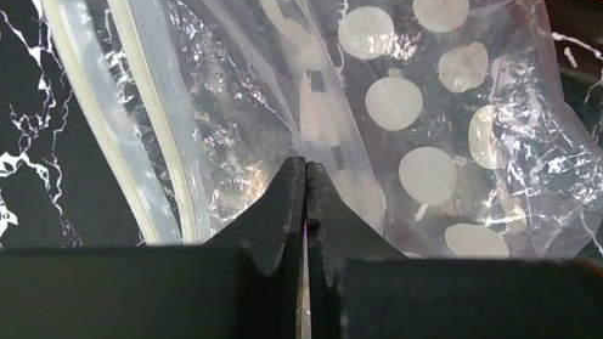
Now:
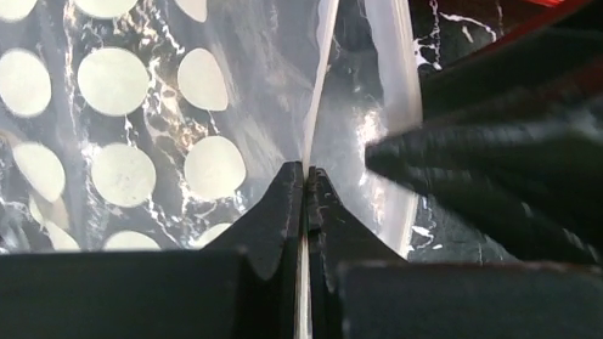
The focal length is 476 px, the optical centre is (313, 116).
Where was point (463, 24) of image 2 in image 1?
[565, 46]
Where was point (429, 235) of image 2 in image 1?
hidden
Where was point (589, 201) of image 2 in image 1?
out of view
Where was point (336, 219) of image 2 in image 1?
on the gripper
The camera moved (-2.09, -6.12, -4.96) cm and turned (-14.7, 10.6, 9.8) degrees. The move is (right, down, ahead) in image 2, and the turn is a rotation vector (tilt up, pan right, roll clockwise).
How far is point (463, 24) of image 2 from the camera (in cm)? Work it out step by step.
In image 1: (565, 46)
Lens distortion: small
Corrected for the turn = (565, 46) rotated by (14.7, -10.6, -9.8) degrees = (451, -112)
Disparity in y = -112 − 24 = -136 px
Pixels from centre = -112 − 116 = -228 px
Depth = (focal length × move down − pixels from centre × move ahead) ÷ disparity = (476 × (-6.12) − (-228) × (-4.96)) ÷ (-136) = (-2913.12 − 1130.88) ÷ (-136) = -4044 ÷ (-136) = 29.7 cm
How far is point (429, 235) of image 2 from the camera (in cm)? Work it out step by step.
In image 1: hidden, so can't triangulate
Depth by eye ≈ 31.6 cm
